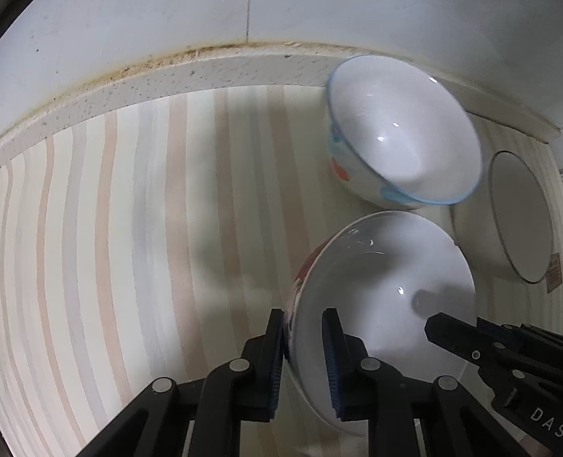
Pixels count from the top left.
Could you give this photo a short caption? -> Robot gripper reaching for a cup
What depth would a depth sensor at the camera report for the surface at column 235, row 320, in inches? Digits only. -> 6.4
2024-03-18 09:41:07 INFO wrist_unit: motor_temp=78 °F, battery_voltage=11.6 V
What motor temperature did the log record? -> 78 °F
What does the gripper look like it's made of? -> Black plastic
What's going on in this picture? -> A black gripper is positioned around a white cup, with two more cups nearby on a striped surface.
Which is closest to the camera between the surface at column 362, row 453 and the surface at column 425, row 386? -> surface at column 425, row 386
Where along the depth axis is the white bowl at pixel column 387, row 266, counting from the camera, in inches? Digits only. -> 5.4
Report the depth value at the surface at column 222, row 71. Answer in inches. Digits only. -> 7.9
